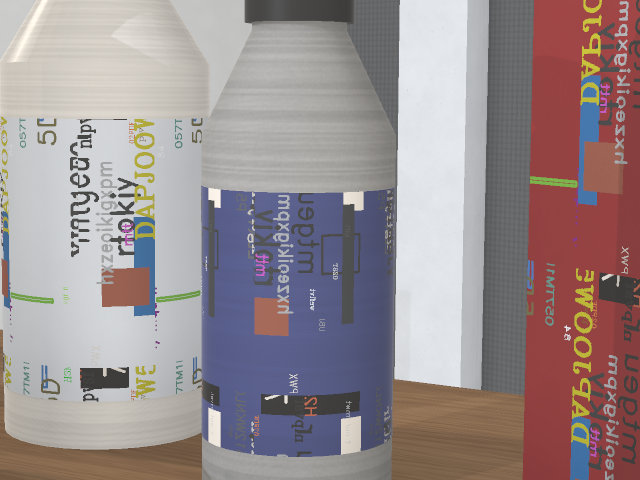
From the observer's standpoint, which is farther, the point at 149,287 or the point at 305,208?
the point at 149,287

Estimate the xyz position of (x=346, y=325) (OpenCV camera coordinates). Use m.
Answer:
(0.007, 0.022, 0.371)

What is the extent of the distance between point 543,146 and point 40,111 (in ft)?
0.506

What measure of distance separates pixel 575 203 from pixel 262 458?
4.15 inches

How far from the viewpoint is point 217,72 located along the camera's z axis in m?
3.316

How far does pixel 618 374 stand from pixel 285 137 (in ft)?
0.338

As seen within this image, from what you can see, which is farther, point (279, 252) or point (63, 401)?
point (63, 401)

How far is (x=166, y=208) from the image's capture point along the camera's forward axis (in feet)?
1.430

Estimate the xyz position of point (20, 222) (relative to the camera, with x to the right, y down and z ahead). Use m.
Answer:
(-0.093, -0.005, 0.437)

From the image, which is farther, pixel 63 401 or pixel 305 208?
pixel 63 401

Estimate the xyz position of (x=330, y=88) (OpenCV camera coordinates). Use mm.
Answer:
(3, -40, 369)

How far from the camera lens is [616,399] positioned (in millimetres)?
354

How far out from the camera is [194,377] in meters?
0.452

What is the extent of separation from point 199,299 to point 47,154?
0.067 meters

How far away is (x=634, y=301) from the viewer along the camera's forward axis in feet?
1.139

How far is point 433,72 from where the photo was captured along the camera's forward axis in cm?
304.9

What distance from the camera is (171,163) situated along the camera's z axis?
0.436 metres

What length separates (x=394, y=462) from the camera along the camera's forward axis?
42.4 cm

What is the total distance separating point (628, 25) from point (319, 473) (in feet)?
0.457

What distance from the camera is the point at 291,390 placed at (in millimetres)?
370

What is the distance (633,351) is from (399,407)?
0.520 feet
